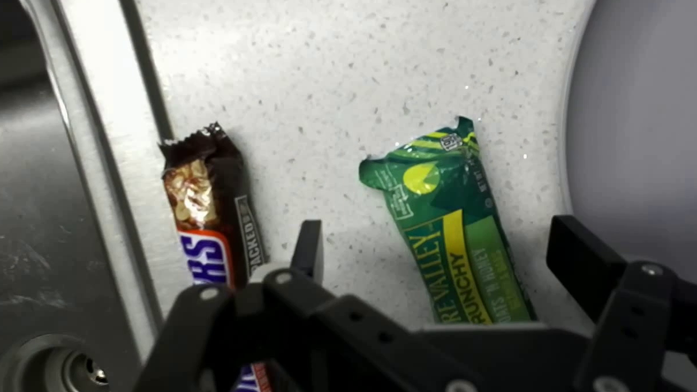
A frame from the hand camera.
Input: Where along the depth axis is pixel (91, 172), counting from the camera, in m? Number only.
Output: 0.204
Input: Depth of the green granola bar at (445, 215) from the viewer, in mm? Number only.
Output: 163
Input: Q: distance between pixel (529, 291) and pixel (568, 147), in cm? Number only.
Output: 6.8
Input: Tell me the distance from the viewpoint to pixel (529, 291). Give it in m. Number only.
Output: 0.190
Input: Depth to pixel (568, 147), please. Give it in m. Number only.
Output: 0.164
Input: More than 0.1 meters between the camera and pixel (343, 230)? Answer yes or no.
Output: Yes.
